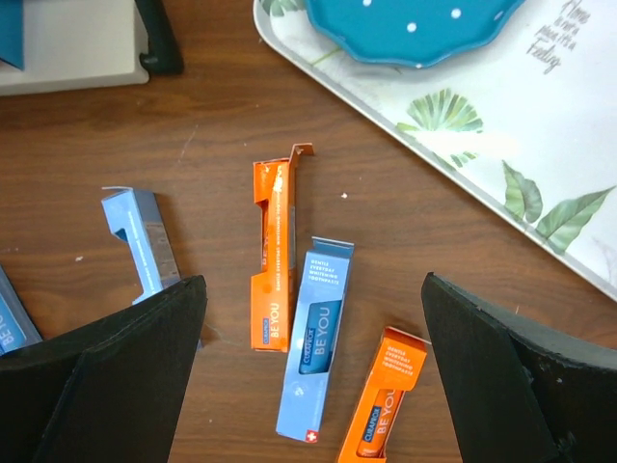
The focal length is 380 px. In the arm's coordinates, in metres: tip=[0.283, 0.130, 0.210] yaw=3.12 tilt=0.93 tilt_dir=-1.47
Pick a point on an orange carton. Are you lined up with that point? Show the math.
Orange carton: pixel (273, 286)
Where the gripper would land if lowered vertically: (347, 268)
Gap right in the picture ≈ -0.061 m
Gap up in the picture ≈ -0.015 m
Picture right, in the arm's axes = (cos(yaw), sin(yaw)) = (cos(3.12), sin(3.12)) = (-1.000, 0.022)
Picture up, in the arm's axes = (-sin(yaw), cos(yaw)) = (-0.022, -1.000)
Move = gap right · picture right + gap up · picture up = -0.061 · (-1.000, 0.022) + (-0.015) · (-0.022, -1.000) = (0.061, 0.014) m
Target = tip + move = (0.283, 0.130) + (0.061, 0.014) = (0.344, 0.144) m
Length of the move = √(0.061² + 0.014²) = 0.063 m
Lined up (within 0.02 m)? 0.063 ≥ 0.02, so no
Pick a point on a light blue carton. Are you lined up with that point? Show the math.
Light blue carton: pixel (329, 259)
Where the gripper would land if lowered vertically: (347, 268)
Gap right in the picture ≈ -0.014 m
Gap up in the picture ≈ 0.008 m
Picture right, in the arm's axes = (cos(yaw), sin(yaw)) = (cos(3.12), sin(3.12)) = (-1.000, 0.022)
Picture up, in the arm's axes = (-sin(yaw), cos(yaw)) = (-0.022, -1.000)
Move = gap right · picture right + gap up · picture up = -0.014 · (-1.000, 0.022) + 0.008 · (-0.022, -1.000) = (0.014, -0.008) m
Target = tip + move = (0.283, 0.130) + (0.014, -0.008) = (0.297, 0.122) m
Length of the move = √(0.014² + (-0.008)²) = 0.016 m
Lined up (within 0.02 m)? 0.016 < 0.02, so yes
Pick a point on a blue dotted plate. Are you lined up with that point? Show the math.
Blue dotted plate: pixel (408, 33)
Where the gripper would land if lowered vertically: (347, 268)
Gap right in the picture ≈ 0.052 m
Gap up in the picture ≈ 0.196 m
Picture right, in the arm's axes = (cos(yaw), sin(yaw)) = (cos(3.12), sin(3.12)) = (-1.000, 0.022)
Picture up, in the arm's axes = (-sin(yaw), cos(yaw)) = (-0.022, -1.000)
Move = gap right · picture right + gap up · picture up = 0.052 · (-1.000, 0.022) + 0.196 · (-0.022, -1.000) = (-0.056, -0.195) m
Target = tip + move = (0.283, 0.130) + (-0.056, -0.195) = (0.227, -0.065) m
Length of the move = √((-0.056)² + (-0.195)²) = 0.203 m
Lined up (within 0.02 m)? 0.203 ≥ 0.02, so no
